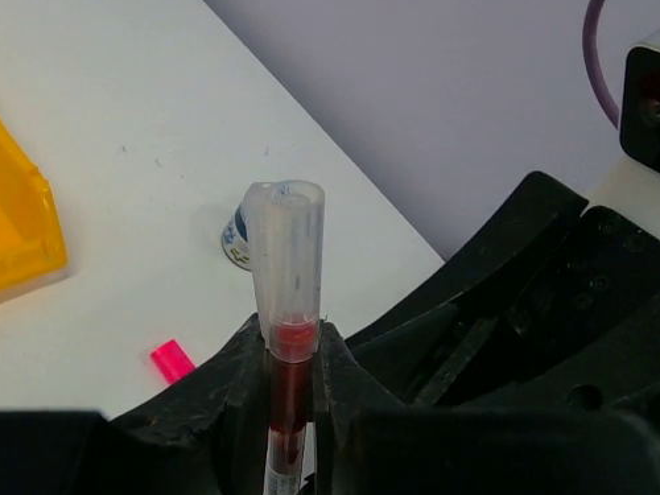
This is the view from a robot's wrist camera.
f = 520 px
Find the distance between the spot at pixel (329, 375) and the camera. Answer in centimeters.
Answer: 9.7 cm
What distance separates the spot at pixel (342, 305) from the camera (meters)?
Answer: 0.577 m
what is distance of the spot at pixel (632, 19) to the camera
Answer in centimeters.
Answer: 53.6 cm
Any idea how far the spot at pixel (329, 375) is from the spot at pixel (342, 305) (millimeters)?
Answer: 481 mm
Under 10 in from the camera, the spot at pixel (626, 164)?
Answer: yes
